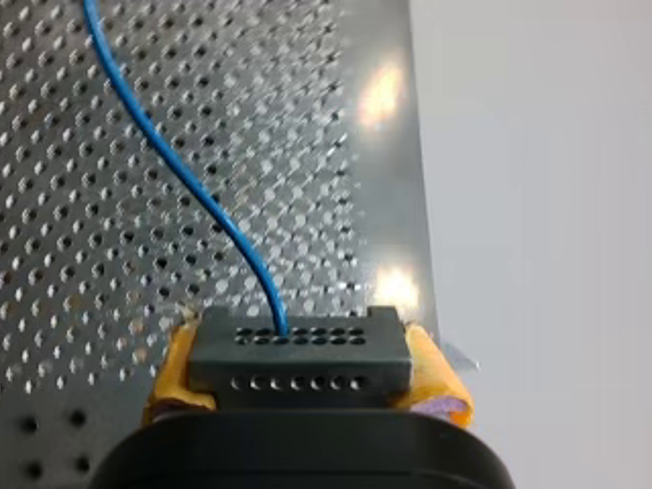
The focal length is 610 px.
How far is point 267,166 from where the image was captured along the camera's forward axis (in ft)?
1.402

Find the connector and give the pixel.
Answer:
[300, 349]

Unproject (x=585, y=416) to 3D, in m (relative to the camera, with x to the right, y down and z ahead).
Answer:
(0.198, 0.132, 0.481)

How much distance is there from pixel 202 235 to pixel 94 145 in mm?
93

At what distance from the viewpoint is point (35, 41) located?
0.399 m

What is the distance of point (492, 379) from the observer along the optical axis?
1.536 ft

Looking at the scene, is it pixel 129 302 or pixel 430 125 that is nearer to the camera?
pixel 129 302

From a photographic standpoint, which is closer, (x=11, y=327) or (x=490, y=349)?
(x=11, y=327)

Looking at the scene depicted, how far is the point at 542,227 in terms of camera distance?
0.472 metres

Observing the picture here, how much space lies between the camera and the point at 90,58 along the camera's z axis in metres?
0.405

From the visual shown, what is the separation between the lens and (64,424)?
0.394 m

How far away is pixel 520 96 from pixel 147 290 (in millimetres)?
305

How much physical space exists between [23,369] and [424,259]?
0.931 feet

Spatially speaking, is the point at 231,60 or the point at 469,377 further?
the point at 469,377

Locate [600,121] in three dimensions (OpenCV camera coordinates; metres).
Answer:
(0.206, -0.093, 0.480)

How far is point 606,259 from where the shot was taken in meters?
0.482

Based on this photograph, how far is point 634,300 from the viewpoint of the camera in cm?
48.6

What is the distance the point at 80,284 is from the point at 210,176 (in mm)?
113
